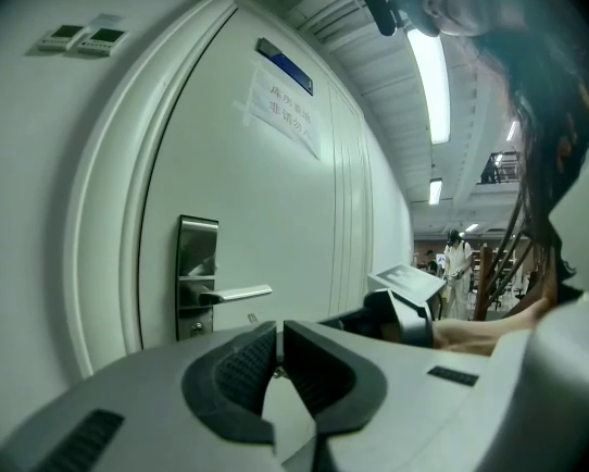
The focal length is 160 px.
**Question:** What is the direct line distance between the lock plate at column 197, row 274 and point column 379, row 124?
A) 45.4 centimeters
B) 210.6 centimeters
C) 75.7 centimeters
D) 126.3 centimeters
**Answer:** B

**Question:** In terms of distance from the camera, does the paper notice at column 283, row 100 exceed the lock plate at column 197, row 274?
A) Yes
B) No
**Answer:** A

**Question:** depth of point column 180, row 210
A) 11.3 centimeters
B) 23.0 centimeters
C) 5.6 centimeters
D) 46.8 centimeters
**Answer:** B

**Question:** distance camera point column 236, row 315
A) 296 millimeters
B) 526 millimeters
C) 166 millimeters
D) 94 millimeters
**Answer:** A

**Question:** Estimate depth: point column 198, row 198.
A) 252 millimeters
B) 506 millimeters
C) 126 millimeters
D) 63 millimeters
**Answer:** A

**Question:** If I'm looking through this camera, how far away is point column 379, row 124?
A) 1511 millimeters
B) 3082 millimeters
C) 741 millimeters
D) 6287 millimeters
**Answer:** A

